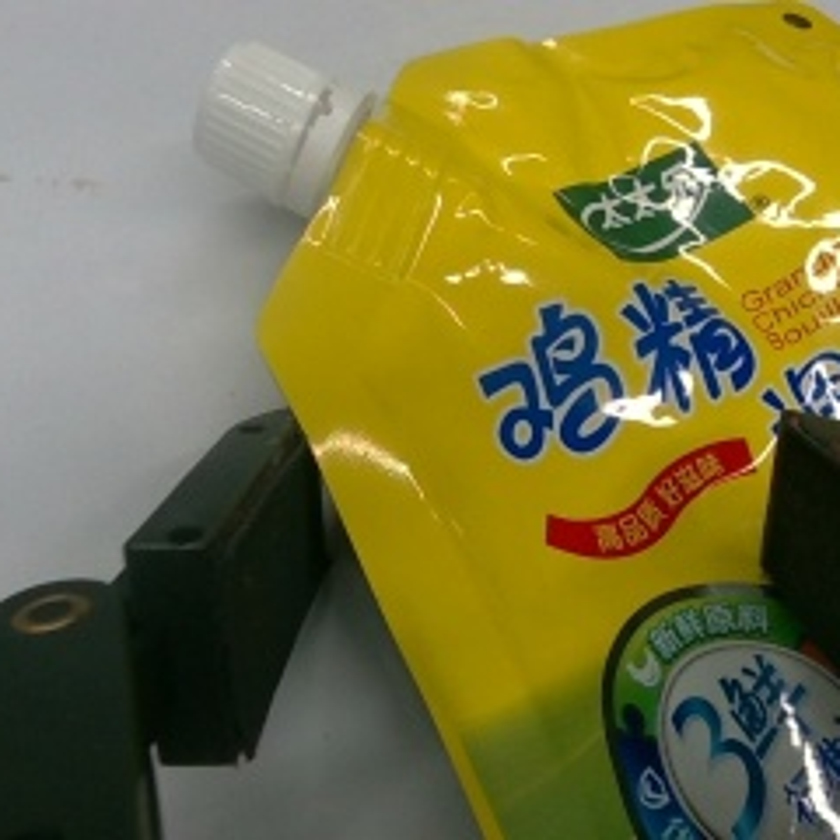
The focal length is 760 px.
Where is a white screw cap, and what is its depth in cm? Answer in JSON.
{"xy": [264, 120], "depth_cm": 11.0}
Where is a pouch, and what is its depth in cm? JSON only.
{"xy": [708, 404], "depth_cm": 11.8}
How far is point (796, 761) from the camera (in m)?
0.089
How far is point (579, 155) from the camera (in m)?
0.137
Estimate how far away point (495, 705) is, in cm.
8.4
